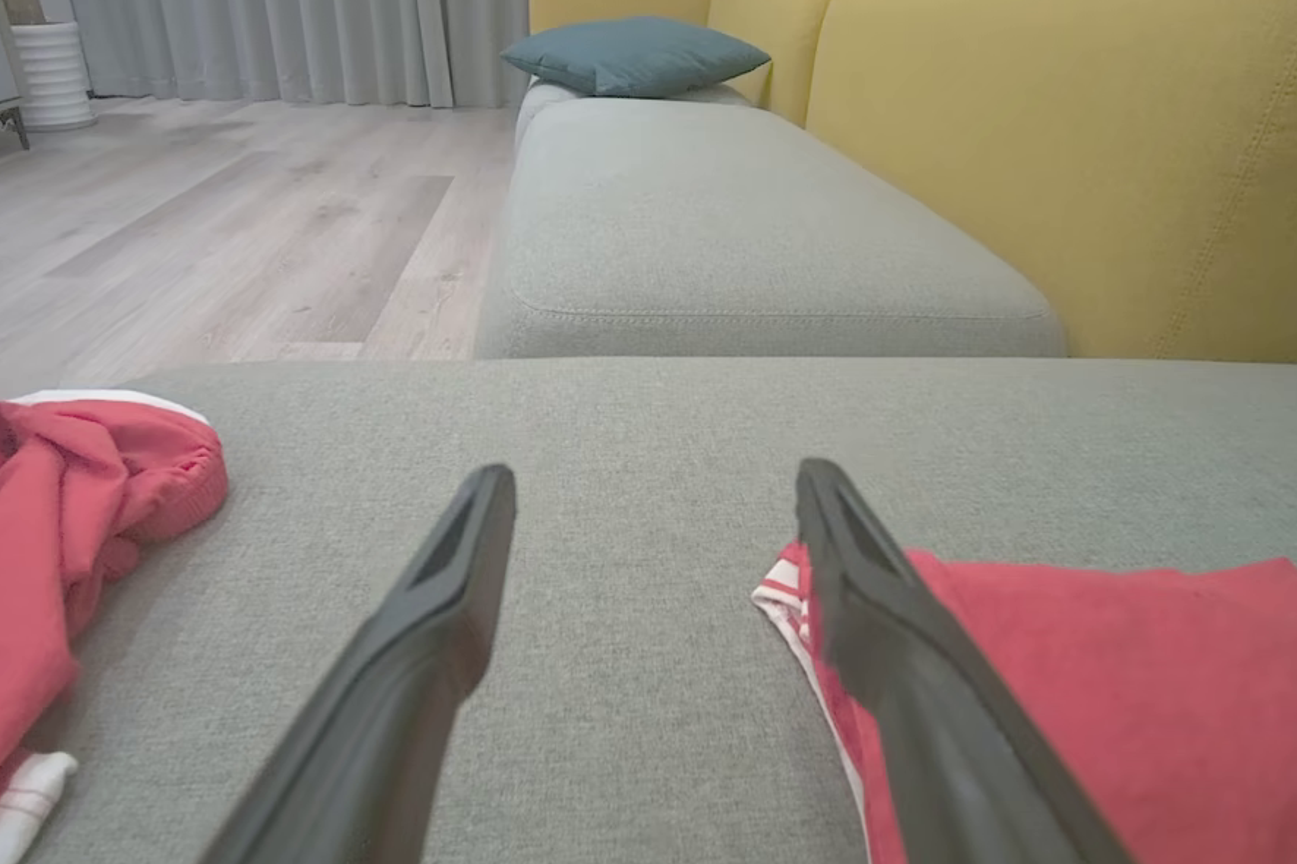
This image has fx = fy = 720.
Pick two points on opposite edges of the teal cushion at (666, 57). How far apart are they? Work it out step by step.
Actual span: about 65.2 cm
Endpoints: (502, 57), (769, 57)
Span in pixels = 769 - 502 = 267 px
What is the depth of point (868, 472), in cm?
33.8
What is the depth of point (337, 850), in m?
0.056
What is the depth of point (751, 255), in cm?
68.3
